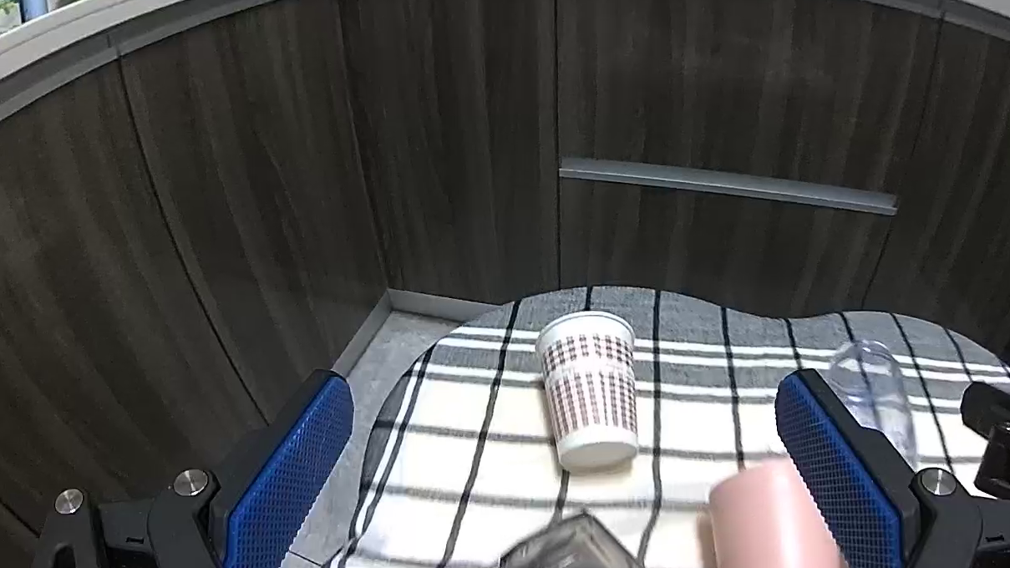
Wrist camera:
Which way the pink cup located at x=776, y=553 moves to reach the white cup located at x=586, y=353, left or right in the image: left.
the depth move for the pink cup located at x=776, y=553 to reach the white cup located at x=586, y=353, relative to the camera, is farther
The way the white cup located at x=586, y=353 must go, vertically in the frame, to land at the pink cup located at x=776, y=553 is down.
